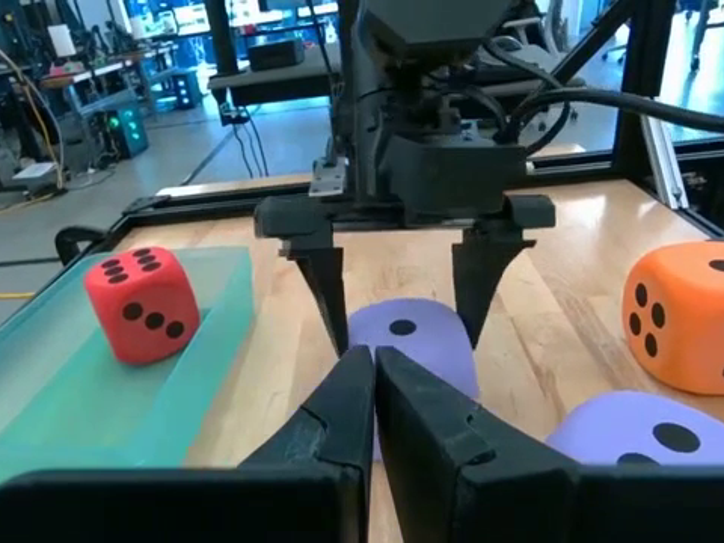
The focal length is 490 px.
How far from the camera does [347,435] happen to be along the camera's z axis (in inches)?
2.60

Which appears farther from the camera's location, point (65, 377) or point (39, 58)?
point (39, 58)

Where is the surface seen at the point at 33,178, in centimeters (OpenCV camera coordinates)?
(-261.0, -74.0, 368.3)

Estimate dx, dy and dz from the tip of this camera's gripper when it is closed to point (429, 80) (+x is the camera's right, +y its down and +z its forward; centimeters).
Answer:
(3.2, -11.6, 13.9)

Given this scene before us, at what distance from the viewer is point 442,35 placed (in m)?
0.223

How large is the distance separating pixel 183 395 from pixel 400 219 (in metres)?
0.187

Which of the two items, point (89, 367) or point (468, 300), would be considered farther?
point (89, 367)

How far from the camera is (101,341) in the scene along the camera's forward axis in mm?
462

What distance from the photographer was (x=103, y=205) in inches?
132.34

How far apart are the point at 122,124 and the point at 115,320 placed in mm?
4589

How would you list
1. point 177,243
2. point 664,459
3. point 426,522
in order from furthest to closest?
point 177,243, point 664,459, point 426,522

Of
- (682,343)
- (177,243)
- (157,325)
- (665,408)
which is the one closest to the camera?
(665,408)

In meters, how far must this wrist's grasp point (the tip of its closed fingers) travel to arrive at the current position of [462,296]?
0.279

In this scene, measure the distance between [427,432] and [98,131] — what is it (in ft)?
16.461

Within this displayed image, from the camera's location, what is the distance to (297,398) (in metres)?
0.375

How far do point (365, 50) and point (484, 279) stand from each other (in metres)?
0.153

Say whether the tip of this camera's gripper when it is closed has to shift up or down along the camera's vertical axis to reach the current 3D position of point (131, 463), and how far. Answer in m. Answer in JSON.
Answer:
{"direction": "down", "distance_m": 0.091}

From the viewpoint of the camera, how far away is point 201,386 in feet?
1.162

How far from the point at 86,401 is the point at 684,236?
23.93 inches

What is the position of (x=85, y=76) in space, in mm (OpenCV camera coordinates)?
(-2455, -1735, 4148)

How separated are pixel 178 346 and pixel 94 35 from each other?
518.9 centimetres

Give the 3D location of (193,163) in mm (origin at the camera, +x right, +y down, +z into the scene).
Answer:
(-1414, -905, 4012)

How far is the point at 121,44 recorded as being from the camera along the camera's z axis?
4608 mm

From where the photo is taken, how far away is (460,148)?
22.3cm

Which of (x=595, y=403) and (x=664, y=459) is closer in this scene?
(x=664, y=459)

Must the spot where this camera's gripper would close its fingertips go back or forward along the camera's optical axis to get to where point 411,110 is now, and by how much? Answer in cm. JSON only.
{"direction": "forward", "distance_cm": 13.9}

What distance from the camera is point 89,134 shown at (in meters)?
4.144
